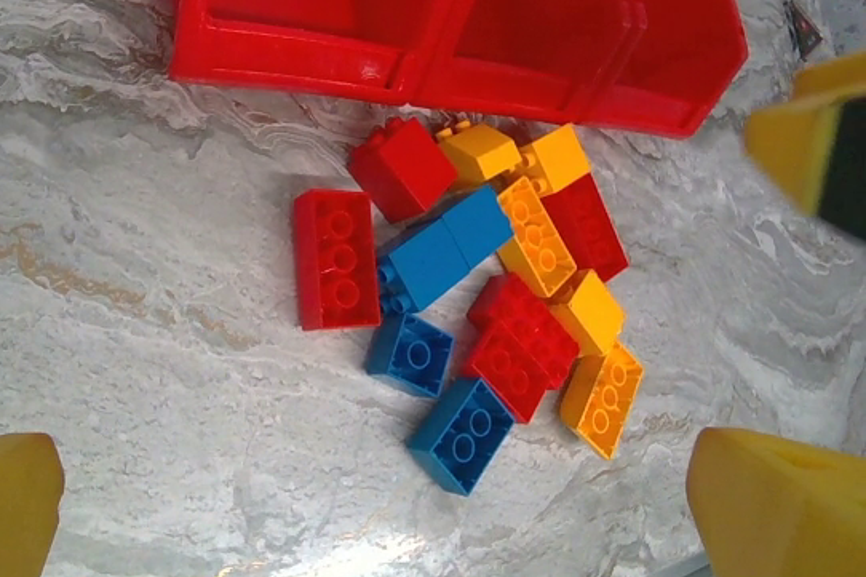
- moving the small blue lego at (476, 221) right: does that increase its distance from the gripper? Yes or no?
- yes
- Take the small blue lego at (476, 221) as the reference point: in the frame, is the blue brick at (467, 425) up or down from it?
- down
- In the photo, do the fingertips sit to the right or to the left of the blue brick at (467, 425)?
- left
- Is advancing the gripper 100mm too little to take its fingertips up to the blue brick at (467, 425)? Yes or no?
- yes
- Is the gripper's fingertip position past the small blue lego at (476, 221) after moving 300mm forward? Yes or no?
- yes
